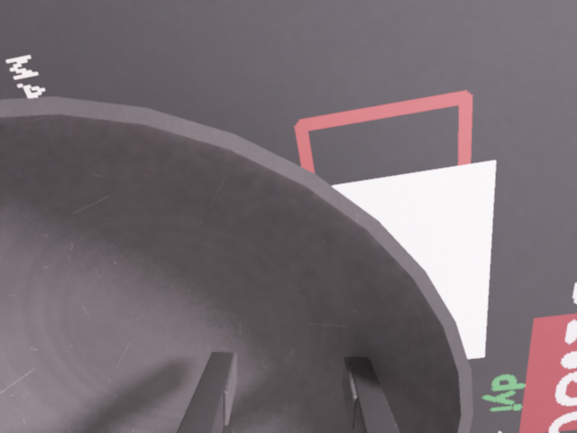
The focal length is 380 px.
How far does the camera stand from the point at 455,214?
0.120m

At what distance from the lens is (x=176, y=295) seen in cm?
13.2

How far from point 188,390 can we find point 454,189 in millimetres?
126

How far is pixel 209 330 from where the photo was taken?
138 millimetres

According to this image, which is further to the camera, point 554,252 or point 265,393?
point 265,393

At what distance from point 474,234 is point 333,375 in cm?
7.0

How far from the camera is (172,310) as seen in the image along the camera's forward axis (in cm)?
13.5

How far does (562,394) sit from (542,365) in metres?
0.020

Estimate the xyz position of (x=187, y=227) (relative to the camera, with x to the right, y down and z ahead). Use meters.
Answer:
(-0.032, 0.004, 0.120)

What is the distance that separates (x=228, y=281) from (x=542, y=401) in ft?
0.454

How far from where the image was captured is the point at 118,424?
15.8cm

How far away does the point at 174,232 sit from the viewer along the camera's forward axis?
0.396 ft

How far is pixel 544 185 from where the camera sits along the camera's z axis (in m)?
0.115

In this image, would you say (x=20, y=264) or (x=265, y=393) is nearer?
(x=20, y=264)

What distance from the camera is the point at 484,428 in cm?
16.3

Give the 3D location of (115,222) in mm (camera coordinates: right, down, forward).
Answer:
(-55, 2, 119)

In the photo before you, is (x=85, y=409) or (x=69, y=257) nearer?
(x=69, y=257)
